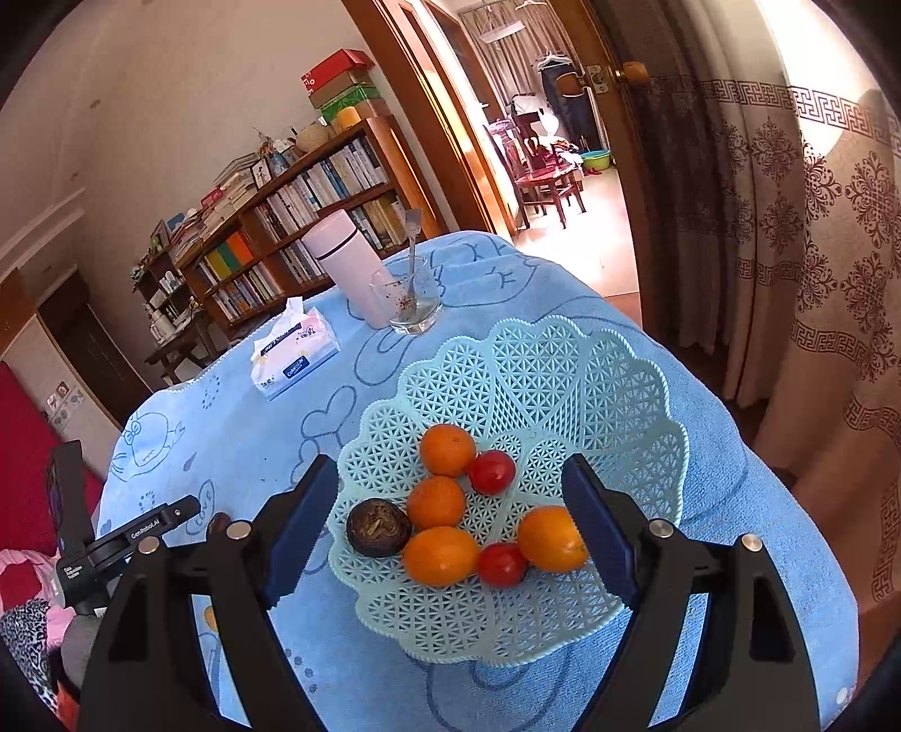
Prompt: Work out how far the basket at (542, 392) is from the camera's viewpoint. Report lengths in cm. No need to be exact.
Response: The z-distance from the camera to the basket at (542, 392) is 24 cm.

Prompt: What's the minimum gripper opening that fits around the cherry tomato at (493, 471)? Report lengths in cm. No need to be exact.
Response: To grasp the cherry tomato at (493, 471), the gripper must open about 3 cm.

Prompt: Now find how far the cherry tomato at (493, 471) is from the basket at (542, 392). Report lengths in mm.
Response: The Euclidean distance from the basket at (542, 392) to the cherry tomato at (493, 471) measures 70 mm.

